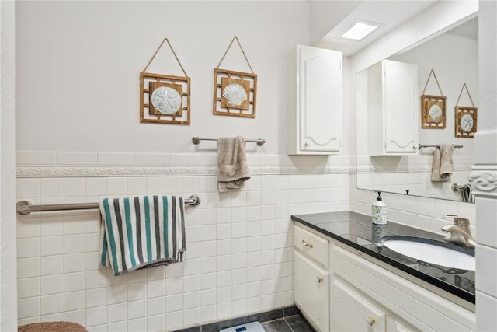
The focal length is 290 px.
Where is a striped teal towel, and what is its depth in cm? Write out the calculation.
Position in the image: (141, 232)
Opposite edges: (100, 243), (184, 220)
Size in pixels = √((184 − 100)² + (243 − 220)²) = 87 px
True size ≈ 44.5 cm
Depth = focal length × true size ÷ size in pixels = 290 × 44.5 ÷ 87 = 148.3 cm
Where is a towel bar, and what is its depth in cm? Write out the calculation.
Position in the image: (64, 207)
Opposite edges: (15, 208), (199, 200)
Size in pixels = √((199 − 15)² + (208 − 200)²) = 184 px
True size ≈ 86.9 cm
Depth = focal length × true size ÷ size in pixels = 290 × 86.9 ÷ 184 = 137.0 cm
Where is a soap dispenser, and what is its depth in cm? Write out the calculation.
Position in the image: (379, 211)
Opposite edges: (378, 191), (380, 225)
Size in pixels = √((380 − 378)² + (225 − 191)²) = 34 px
True size ≈ 18.1 cm
Depth = focal length × true size ÷ size in pixels = 290 × 18.1 ÷ 34 = 154.4 cm
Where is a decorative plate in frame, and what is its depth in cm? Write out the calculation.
Position in the image: (165, 96)
Opposite edges: (162, 40), (168, 123)
Size in pixels = √((168 − 162)² + (123 − 40)²) = 83 px
True size ≈ 45.2 cm
Depth = focal length × true size ÷ size in pixels = 290 × 45.2 ÷ 83 = 157.9 cm
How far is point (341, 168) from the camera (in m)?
1.987
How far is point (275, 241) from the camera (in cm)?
182.9
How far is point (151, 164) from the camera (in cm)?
159.1
